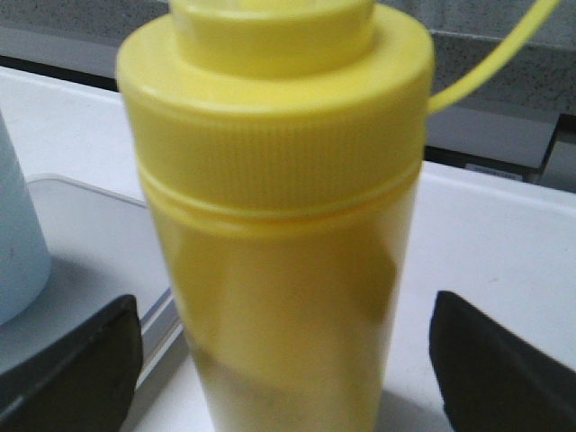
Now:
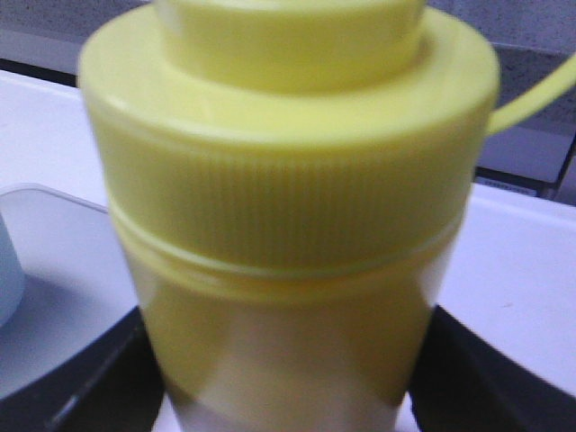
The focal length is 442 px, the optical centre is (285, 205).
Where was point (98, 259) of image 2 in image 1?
[117, 242]
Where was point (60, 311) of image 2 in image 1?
[85, 288]
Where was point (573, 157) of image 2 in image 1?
[556, 143]
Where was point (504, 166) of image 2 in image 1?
[492, 153]
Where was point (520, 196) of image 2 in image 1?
[507, 181]
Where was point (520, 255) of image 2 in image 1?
[505, 234]
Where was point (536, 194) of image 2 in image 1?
[523, 179]
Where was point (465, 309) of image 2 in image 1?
[454, 283]
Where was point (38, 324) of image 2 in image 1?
[66, 299]
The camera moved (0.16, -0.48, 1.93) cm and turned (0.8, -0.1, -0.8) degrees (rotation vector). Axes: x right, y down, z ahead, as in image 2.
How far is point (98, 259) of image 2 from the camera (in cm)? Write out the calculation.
Same point in image 1: (117, 242)
Lens distortion: small
Without the rotation = (117, 242) rotated by (-0.8, 0.1, 0.8) degrees = (117, 246)
Parallax in x = 117 - 98 = 19 px
Pixels from centre = 117 - 285 = -168 px
Depth = (focal length * move right - pixels from centre * move ahead) / parallax = (442 * 0.16 - (-168) * 1.93) / 19 = (70.72 - (-324.24)) / 19 = 394.96 / 19 = 20.8 cm
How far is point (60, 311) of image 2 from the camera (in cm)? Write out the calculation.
Same point in image 1: (85, 288)
Lens distortion: small
Without the rotation = (85, 288) rotated by (-0.8, 0.1, 0.8) degrees = (84, 292)
Parallax in x = 84 - 60 = 24 px
Pixels from centre = 84 - 285 = -201 px
Depth = (focal length * move right - pixels from centre * move ahead) / parallax = (442 * 0.16 - (-201) * 1.93) / 24 = (70.72 - (-387.93)) / 24 = 458.65 / 24 = 19.1 cm
